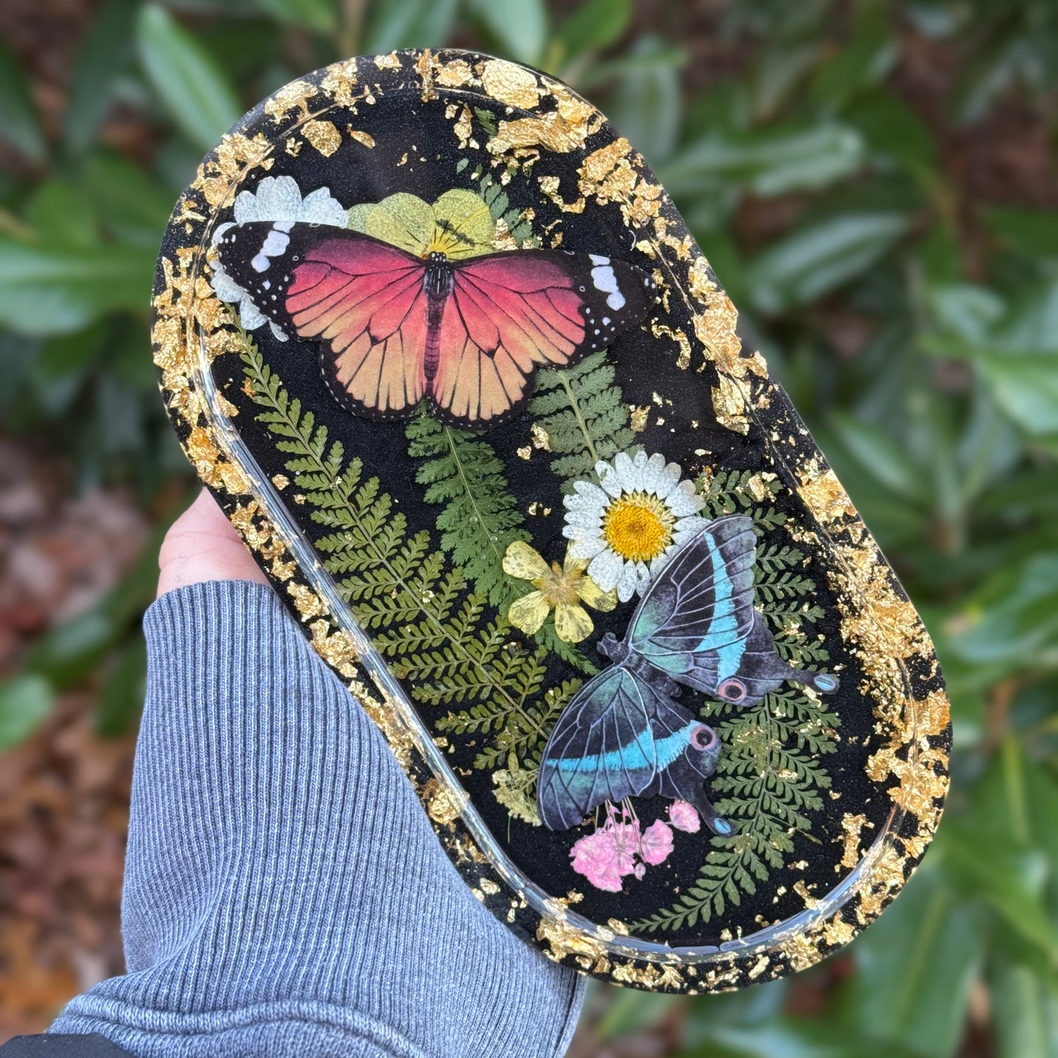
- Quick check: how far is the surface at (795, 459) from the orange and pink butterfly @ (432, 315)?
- 87 mm
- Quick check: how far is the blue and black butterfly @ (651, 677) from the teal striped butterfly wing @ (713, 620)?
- 20 mm
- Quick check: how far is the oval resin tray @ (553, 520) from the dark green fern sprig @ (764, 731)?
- 70 mm
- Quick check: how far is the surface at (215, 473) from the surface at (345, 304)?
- 51 mm
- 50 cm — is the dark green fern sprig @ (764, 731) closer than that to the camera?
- yes
